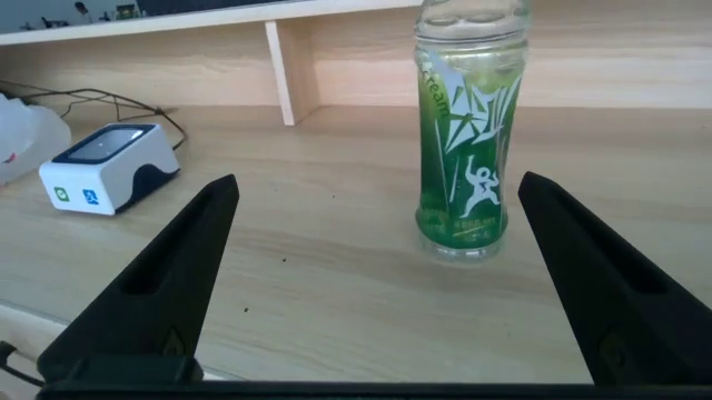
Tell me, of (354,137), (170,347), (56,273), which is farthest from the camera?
(354,137)

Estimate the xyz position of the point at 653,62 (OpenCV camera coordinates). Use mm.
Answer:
(376, -173, 465)

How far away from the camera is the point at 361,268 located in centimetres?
29.9

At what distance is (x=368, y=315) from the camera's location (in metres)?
0.26

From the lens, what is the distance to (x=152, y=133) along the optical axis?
44.4 cm

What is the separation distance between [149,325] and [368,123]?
20.37 inches

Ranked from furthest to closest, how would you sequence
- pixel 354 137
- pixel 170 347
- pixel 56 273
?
pixel 354 137 → pixel 56 273 → pixel 170 347

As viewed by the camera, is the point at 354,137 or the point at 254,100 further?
the point at 254,100

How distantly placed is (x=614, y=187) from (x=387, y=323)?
272 millimetres

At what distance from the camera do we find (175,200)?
1.413 feet

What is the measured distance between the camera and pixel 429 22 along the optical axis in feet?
0.71

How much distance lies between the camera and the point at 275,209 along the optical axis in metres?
0.39

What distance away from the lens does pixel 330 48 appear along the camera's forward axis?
1.986 feet

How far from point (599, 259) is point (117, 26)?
771 millimetres

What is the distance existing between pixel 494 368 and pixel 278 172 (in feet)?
1.08

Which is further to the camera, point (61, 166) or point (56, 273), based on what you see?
point (61, 166)

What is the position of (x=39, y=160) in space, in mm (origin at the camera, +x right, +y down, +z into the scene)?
(-488, -61, 570)

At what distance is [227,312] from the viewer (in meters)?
0.27

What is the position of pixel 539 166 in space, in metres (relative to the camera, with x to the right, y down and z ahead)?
(0.200, -0.037, 0.403)

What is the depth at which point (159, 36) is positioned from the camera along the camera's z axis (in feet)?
2.38

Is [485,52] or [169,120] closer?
[485,52]

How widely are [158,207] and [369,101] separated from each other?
37.0 centimetres

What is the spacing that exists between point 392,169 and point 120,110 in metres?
0.68
